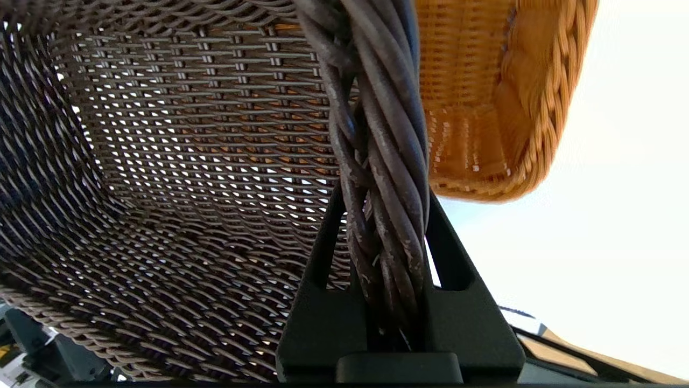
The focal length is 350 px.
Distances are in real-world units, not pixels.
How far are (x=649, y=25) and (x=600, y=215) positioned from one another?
150mm

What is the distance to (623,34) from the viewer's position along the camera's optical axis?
9.53 inches

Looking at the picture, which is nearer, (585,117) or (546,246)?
(585,117)

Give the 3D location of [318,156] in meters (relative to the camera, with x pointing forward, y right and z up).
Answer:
(0.237, -0.017, 0.027)

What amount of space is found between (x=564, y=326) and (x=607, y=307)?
1.88 inches

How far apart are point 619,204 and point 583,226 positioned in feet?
0.107

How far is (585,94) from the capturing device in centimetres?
26.7

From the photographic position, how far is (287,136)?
238mm

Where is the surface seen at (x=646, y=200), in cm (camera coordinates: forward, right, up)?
(28.3, 24.8, -0.3)

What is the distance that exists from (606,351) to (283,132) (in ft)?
1.294

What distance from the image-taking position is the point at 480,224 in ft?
1.167

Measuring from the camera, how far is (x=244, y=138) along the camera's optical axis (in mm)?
248

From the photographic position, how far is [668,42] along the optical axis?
9.25 inches

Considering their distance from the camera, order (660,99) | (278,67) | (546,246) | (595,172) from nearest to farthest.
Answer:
(278,67)
(660,99)
(595,172)
(546,246)

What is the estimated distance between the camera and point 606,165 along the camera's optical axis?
0.283 metres

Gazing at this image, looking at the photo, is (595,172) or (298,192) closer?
(298,192)

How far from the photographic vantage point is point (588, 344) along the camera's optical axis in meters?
0.364

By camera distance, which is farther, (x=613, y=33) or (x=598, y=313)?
(x=598, y=313)

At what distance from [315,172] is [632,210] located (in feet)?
0.879

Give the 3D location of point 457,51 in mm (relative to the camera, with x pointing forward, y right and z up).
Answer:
(281, 91, 118)

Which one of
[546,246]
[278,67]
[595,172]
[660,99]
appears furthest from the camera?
[546,246]

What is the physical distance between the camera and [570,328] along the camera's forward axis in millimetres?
365

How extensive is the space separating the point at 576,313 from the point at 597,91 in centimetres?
22.5
